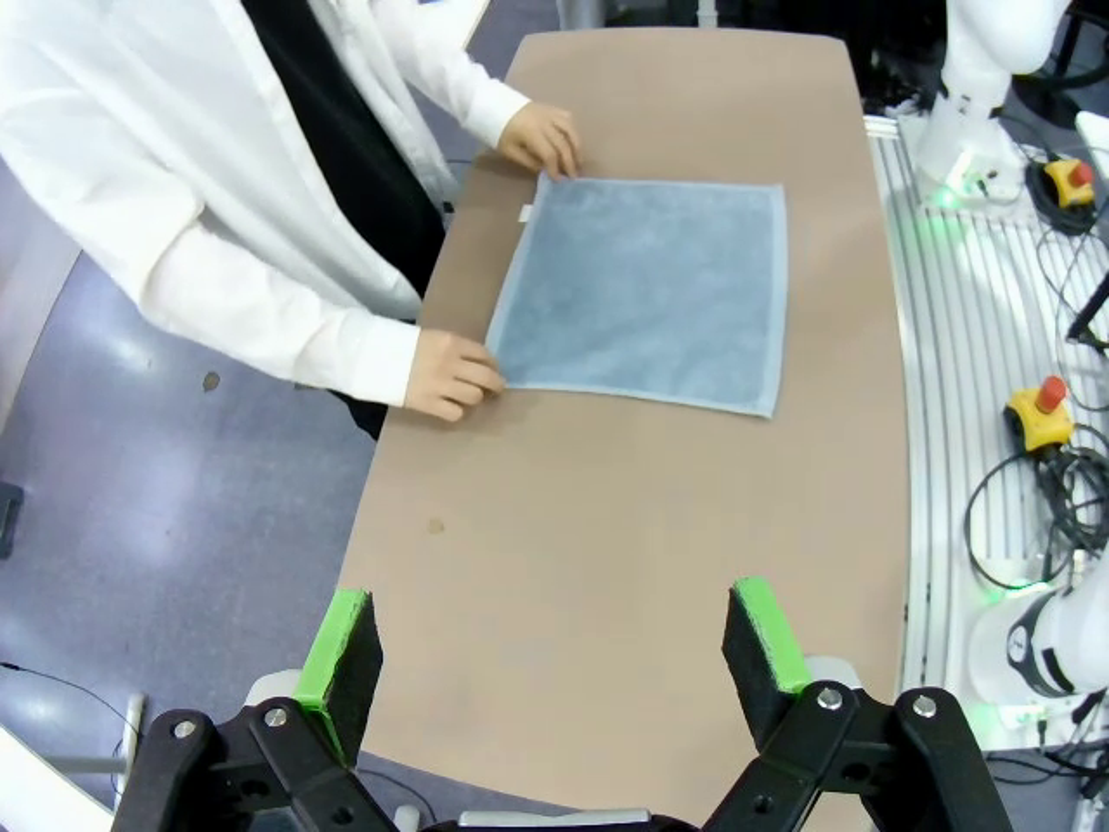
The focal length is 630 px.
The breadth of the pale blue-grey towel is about 0.348 m.
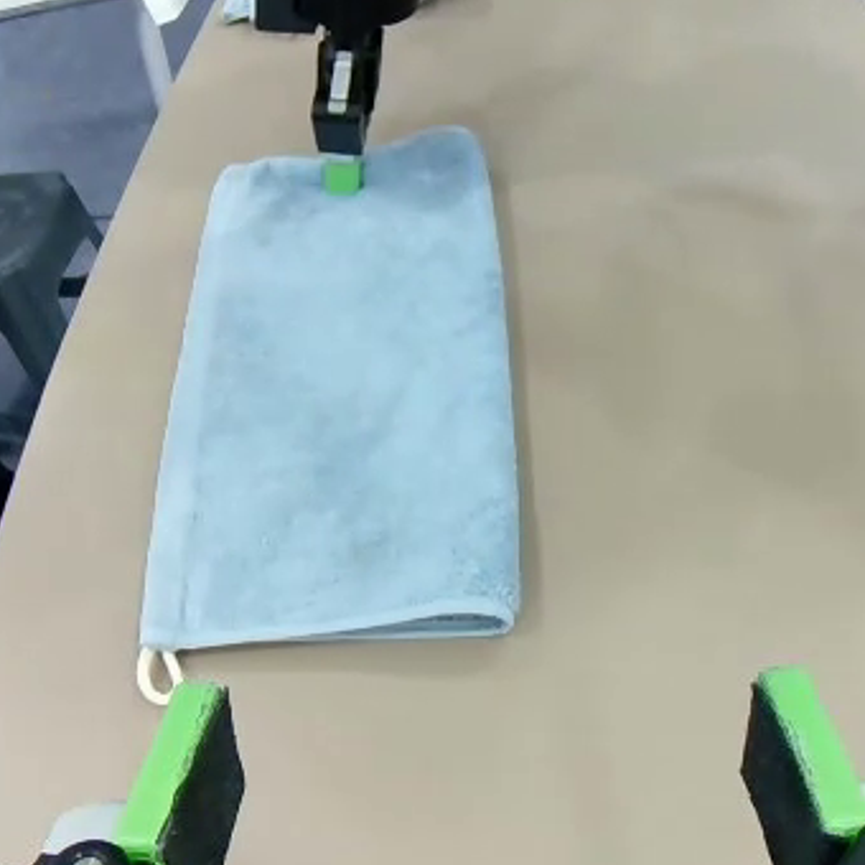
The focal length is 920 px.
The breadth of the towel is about 0.178 m.
